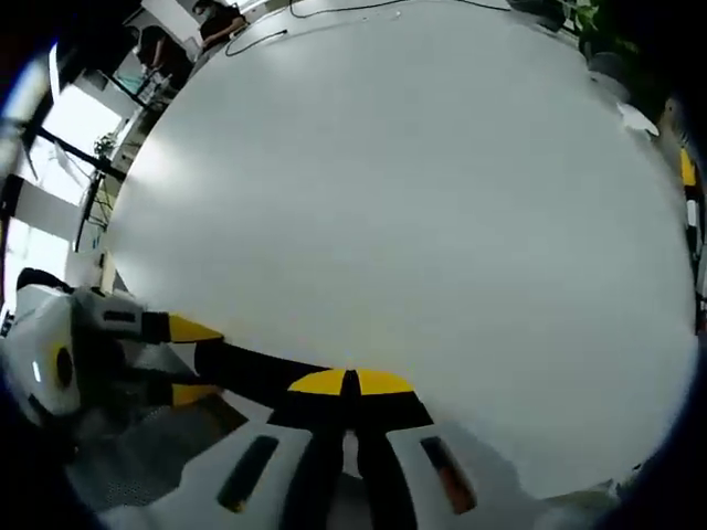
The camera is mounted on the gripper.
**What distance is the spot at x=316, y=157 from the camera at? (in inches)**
The depth is 7.1 inches.

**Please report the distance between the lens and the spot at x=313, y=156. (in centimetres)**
Roughly 18.2 centimetres.

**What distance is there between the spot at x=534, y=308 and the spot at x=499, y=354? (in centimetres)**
Around 3.7 centimetres.

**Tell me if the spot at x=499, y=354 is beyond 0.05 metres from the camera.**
Yep.

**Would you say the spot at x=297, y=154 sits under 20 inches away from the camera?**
Yep.

